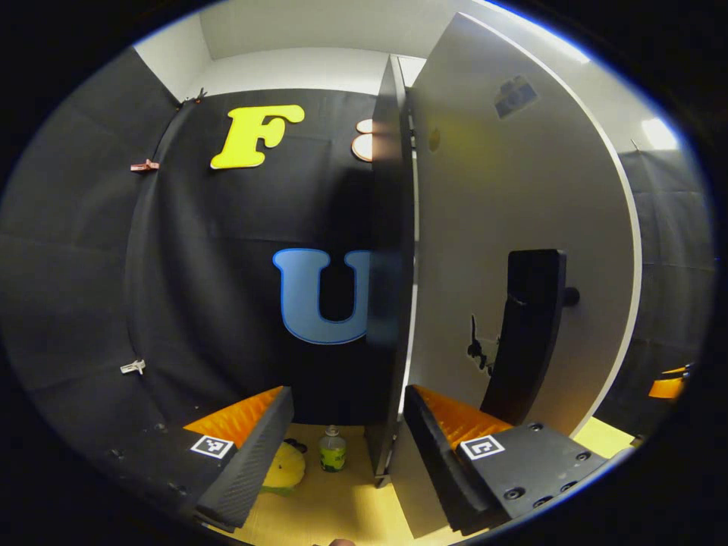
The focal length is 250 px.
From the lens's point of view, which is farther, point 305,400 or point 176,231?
point 305,400

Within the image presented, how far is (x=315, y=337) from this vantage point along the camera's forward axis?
651 millimetres

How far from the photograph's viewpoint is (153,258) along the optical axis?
0.532 m

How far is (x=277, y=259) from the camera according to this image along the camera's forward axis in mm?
631

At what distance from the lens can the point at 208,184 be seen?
0.579m

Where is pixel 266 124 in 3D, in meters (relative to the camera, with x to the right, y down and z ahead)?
(-0.314, -0.565, 0.617)

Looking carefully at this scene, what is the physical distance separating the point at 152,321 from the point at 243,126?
783 millimetres

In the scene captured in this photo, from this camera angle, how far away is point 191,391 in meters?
0.558

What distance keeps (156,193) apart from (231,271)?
1.382 ft

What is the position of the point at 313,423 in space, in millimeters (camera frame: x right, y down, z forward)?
(-162, 581, 662)

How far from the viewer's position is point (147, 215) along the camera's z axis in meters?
0.508

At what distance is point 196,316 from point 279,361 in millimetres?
293

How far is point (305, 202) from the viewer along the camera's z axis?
0.645 metres

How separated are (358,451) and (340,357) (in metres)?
0.348

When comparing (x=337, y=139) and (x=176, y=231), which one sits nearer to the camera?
(x=176, y=231)

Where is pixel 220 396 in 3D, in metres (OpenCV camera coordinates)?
(-0.461, 0.461, 0.589)

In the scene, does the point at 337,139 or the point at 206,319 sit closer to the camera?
the point at 206,319

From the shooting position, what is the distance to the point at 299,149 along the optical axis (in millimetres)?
640

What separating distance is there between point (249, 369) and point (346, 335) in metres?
0.322

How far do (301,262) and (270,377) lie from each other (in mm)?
406

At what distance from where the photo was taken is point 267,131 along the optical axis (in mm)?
616
